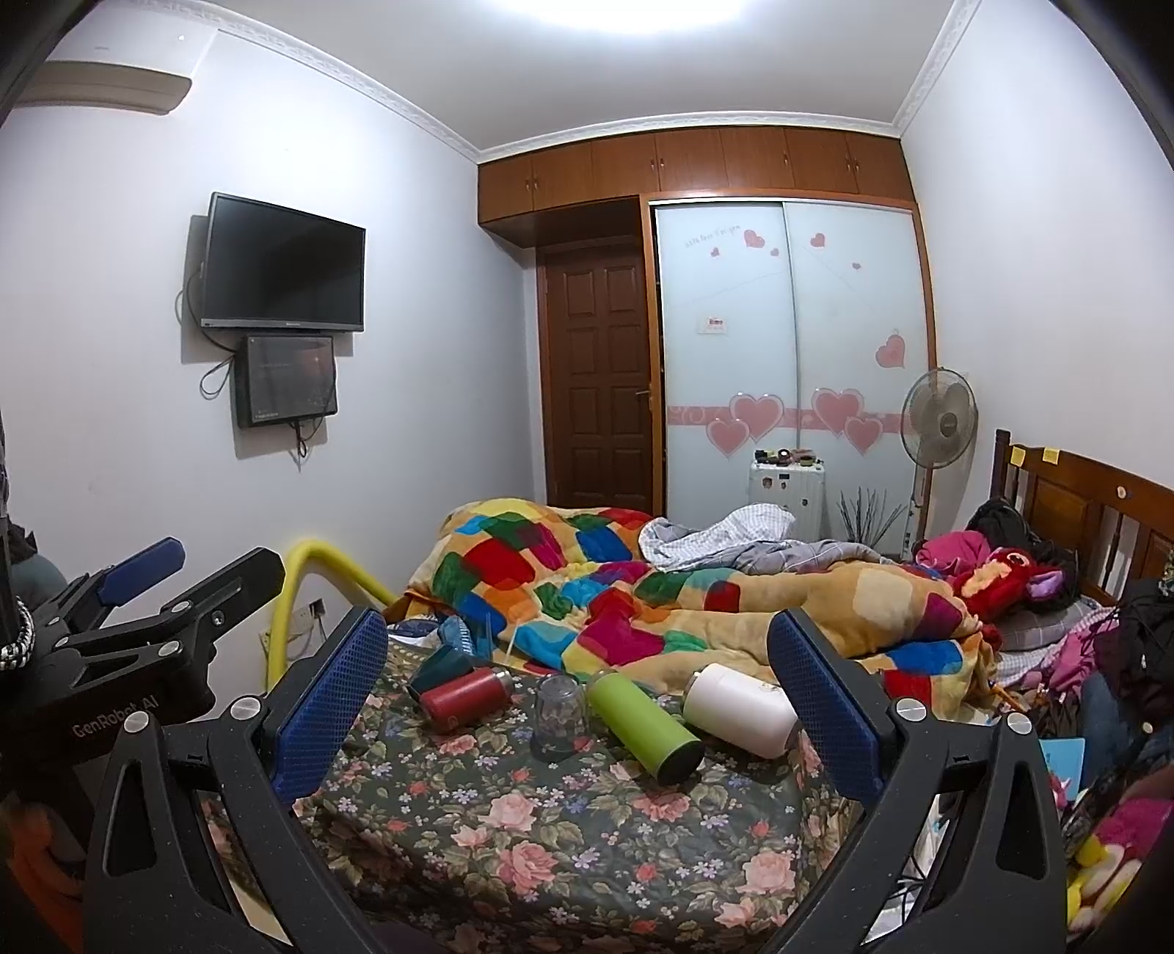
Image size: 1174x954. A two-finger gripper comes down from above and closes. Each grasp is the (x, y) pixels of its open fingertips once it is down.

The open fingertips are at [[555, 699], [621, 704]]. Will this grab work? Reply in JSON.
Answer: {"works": false, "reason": "finger_hits_object"}

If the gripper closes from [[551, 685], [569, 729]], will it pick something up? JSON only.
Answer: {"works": true}

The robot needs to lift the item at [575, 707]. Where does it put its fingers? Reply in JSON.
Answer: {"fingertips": [[531, 701], [597, 707]]}

